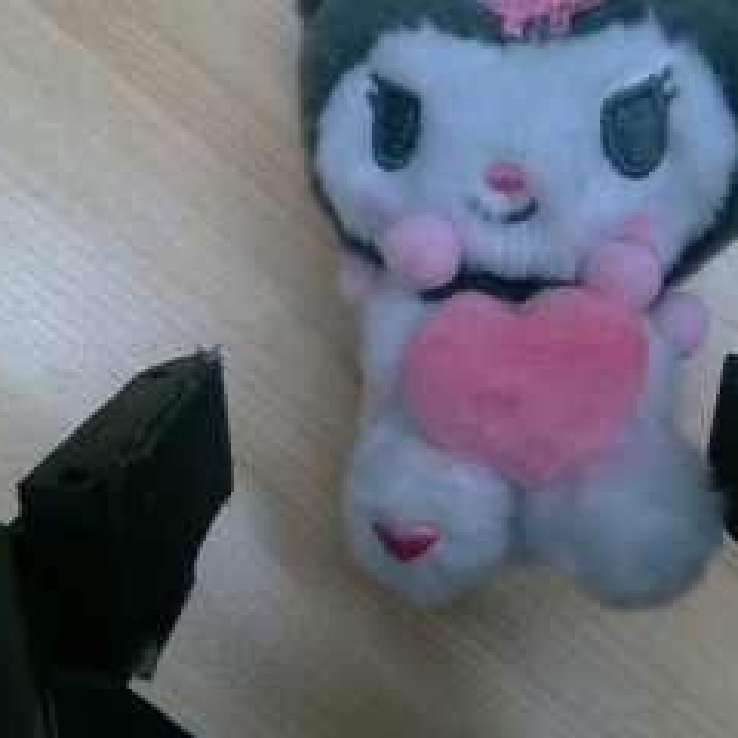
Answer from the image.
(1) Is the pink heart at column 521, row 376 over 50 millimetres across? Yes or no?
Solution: No.
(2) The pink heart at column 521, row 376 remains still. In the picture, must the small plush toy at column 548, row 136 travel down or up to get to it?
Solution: Down.
